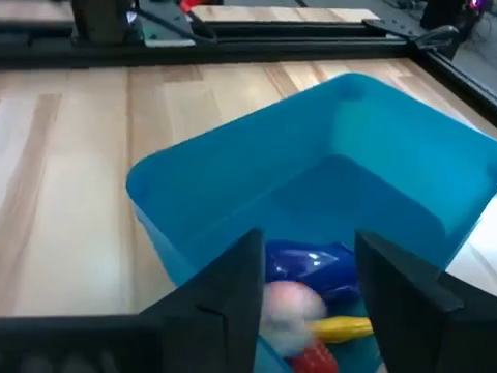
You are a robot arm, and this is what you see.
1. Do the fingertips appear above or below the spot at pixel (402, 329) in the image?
Above.
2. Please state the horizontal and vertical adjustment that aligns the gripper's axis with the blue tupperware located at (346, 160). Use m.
0.038 metres to the right / 0.022 metres down.
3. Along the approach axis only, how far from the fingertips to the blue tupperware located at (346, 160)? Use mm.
167 millimetres.
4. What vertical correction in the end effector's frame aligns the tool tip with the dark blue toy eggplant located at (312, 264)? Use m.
0.040 metres down.
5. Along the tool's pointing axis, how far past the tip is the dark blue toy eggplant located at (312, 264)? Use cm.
4.7 centimetres.
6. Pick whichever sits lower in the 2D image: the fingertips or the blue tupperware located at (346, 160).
The fingertips.
